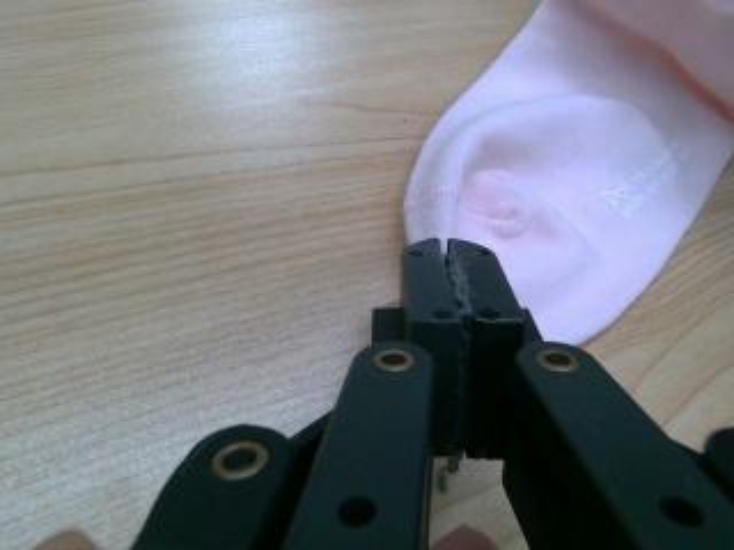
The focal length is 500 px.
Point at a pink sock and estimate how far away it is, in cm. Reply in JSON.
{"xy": [579, 152], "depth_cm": 13.4}
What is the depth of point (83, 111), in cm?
12.3
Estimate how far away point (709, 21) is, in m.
0.143
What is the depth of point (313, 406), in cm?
9.8
